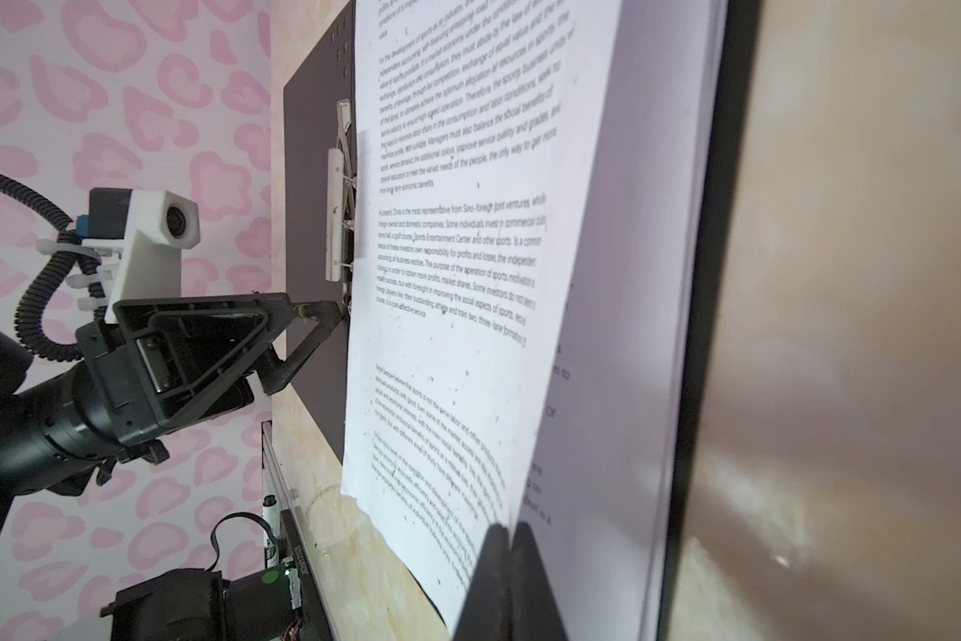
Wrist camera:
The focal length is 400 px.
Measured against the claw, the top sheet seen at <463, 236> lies left.
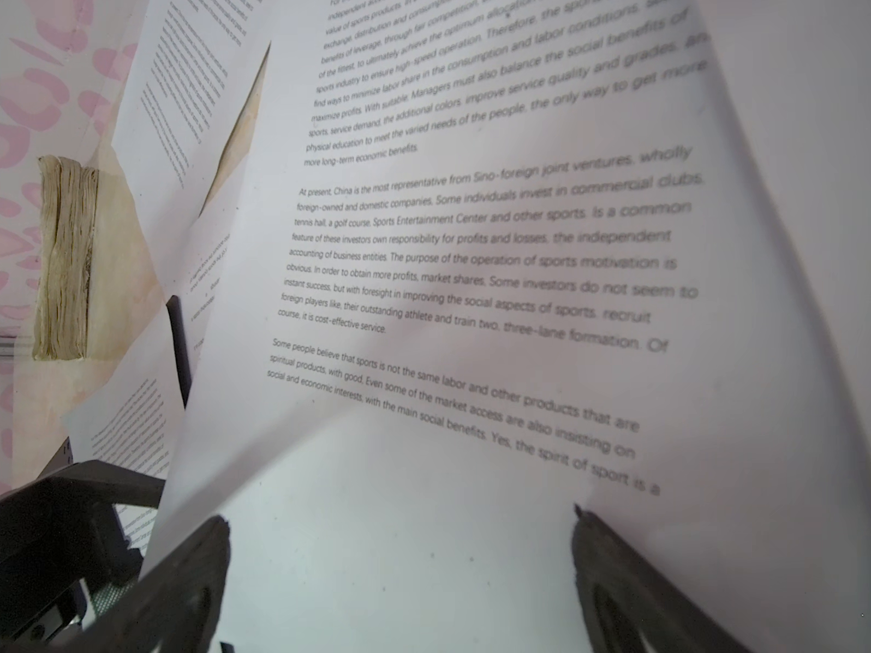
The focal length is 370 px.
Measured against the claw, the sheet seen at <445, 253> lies right.
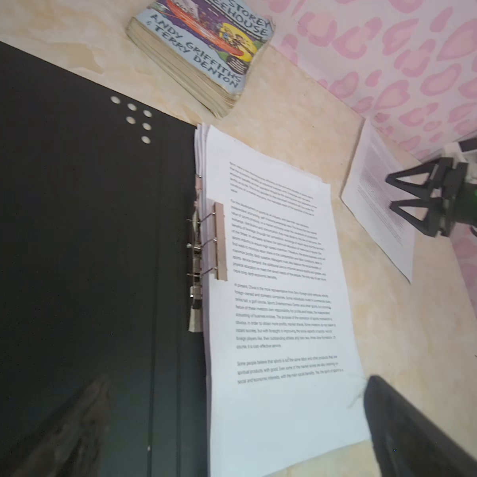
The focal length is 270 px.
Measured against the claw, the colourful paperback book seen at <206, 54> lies left.
